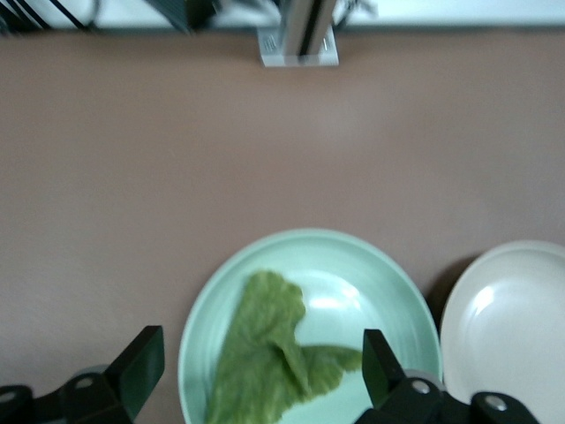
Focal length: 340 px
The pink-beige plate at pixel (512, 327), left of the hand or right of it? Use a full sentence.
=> To reach the pink-beige plate at pixel (512, 327), the hand has to go right.
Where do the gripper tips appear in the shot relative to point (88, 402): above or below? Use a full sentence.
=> The gripper tips appear above point (88, 402) in the shot.
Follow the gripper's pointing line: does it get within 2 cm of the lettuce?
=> No.
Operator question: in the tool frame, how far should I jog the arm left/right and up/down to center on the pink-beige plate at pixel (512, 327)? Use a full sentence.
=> To center the pink-beige plate at pixel (512, 327) on the tool axis, the gripper moves 20.8 cm to the right and 4.6 cm down.
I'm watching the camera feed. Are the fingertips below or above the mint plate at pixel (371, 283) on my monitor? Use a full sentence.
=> The fingertips appear below the mint plate at pixel (371, 283) in the picture.
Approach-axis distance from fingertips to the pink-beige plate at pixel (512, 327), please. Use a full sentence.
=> Along where the gripper points, the separation between its tips and the pink-beige plate at pixel (512, 327) is 12.7 cm.
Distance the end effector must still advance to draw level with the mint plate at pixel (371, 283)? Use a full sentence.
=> In the gripper's forward direction, the gap from the tips to the mint plate at pixel (371, 283) measures 11.5 cm.
